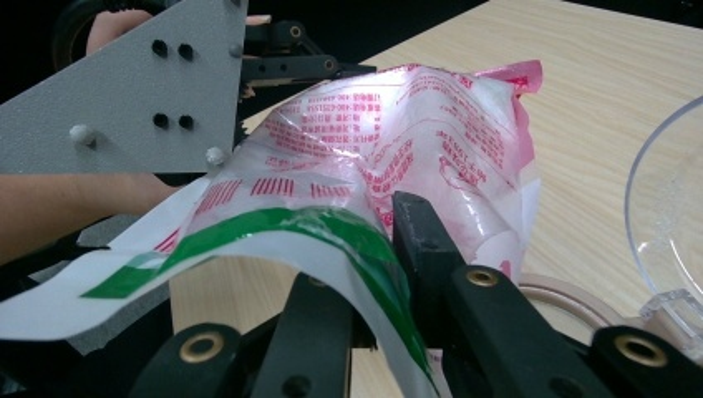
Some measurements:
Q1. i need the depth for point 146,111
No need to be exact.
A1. About 10 cm.

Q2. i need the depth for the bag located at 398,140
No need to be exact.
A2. About 14 cm.

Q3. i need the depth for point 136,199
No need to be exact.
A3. About 19 cm.

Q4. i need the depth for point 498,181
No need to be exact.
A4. About 14 cm.

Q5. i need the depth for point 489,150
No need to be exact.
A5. About 14 cm.

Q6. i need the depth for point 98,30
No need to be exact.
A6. About 14 cm.

